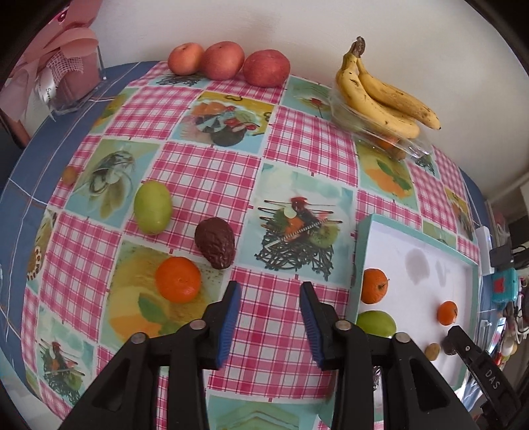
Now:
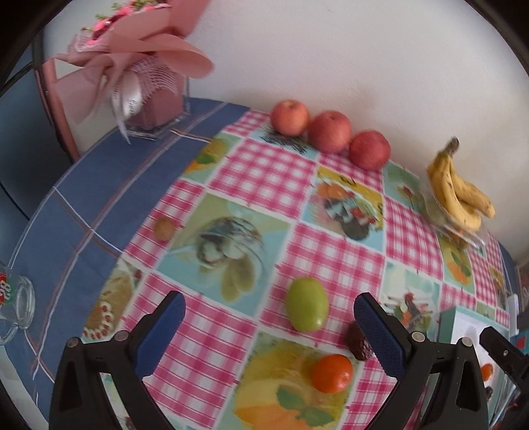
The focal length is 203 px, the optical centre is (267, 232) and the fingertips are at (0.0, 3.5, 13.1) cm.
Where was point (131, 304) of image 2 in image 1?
[50, 241]
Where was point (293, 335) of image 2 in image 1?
[150, 242]
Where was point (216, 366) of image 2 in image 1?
[95, 277]
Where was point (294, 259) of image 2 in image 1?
[158, 173]
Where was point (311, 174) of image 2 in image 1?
[191, 99]
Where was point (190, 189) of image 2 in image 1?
[93, 140]
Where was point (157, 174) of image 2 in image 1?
[73, 137]
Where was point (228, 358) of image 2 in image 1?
[102, 268]
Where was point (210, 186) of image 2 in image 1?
[106, 133]
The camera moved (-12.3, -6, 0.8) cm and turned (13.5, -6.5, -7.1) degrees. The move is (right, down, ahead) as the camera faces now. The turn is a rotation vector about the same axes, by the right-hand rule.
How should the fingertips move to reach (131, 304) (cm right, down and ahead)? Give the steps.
Match in image 1: (50, 241)
Lens distortion: too large to triangulate
Depth ≈ 16.4 cm
Right of the camera ≈ -14.0 cm
Down from the camera ≈ 7.3 cm
Offset = (right, down, depth) - fingertips = (-14.0, 7.3, 16.4) - (0.0, 3.5, 13.1) = (-14.0, 3.8, 3.3) cm
Between the fingers? no
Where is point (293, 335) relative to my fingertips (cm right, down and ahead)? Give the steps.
Match in image 1: (150, 242)
Lens distortion: too large to triangulate
Depth ≈ 17.4 cm
Right of the camera ≈ 2.5 cm
Down from the camera ≈ 9.7 cm
Offset = (right, down, depth) - fingertips = (2.5, 9.7, 17.4) - (0.0, 3.5, 13.1) = (2.5, 6.2, 4.3) cm
Between the fingers? no
